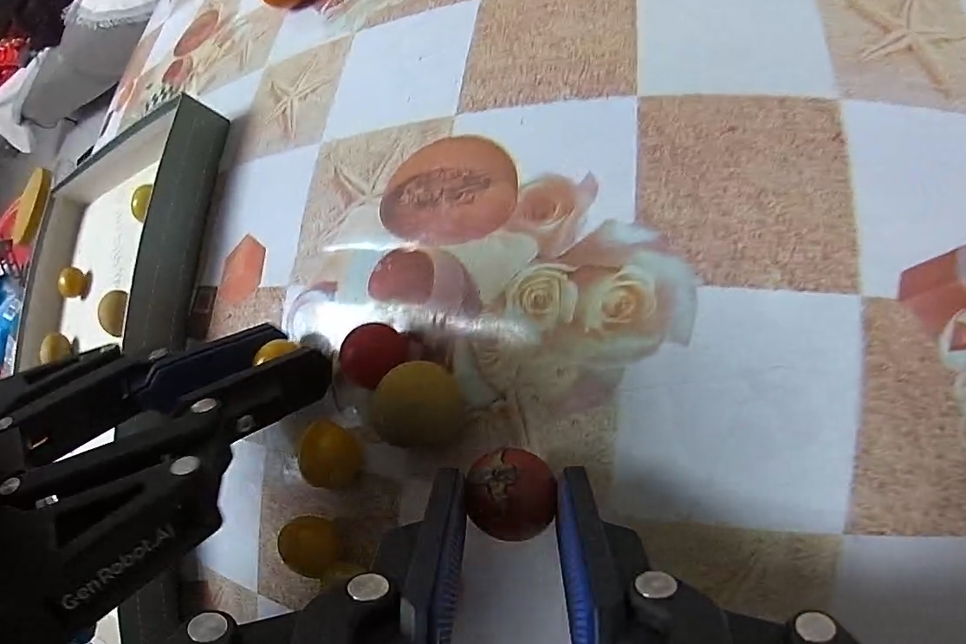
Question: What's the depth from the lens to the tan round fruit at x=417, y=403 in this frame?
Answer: 145 millimetres or so.

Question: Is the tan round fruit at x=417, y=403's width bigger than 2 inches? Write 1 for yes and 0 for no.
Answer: 0

